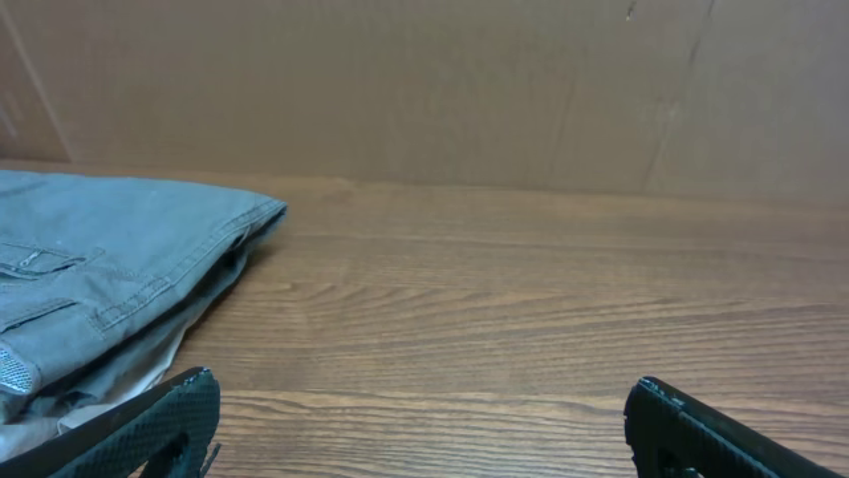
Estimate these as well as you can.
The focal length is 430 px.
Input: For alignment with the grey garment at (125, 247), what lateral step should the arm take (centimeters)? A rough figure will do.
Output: left: 21 cm
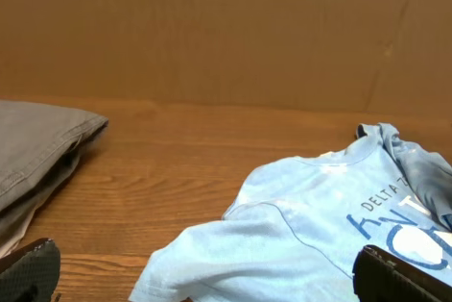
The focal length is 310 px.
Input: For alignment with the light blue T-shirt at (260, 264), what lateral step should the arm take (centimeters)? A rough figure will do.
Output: right: 5 cm
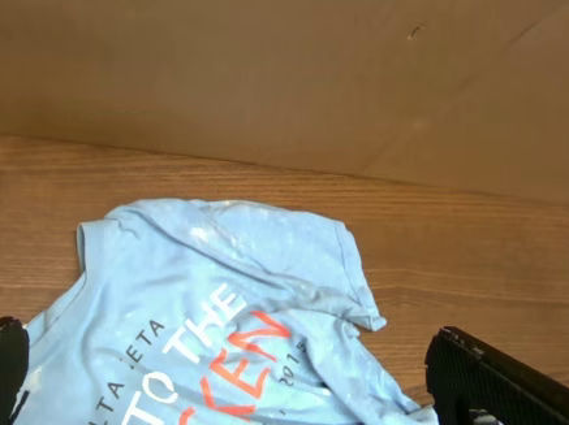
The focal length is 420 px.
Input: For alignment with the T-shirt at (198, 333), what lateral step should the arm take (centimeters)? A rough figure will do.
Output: left: 3 cm
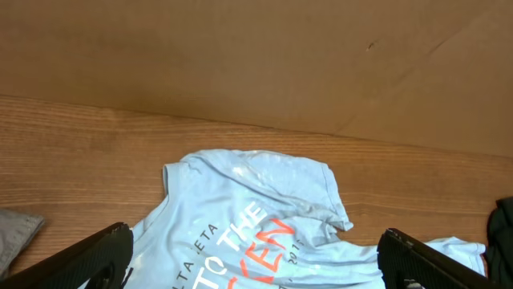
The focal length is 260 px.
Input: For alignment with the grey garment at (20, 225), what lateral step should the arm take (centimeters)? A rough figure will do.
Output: left: 26 cm
